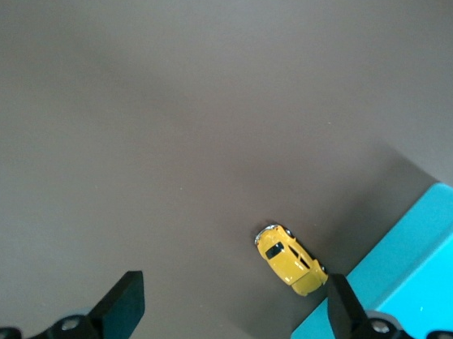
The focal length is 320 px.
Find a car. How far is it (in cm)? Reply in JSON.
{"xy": [291, 259], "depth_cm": 38.8}
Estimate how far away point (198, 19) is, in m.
0.355
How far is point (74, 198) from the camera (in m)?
0.426
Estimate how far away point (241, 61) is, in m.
0.364
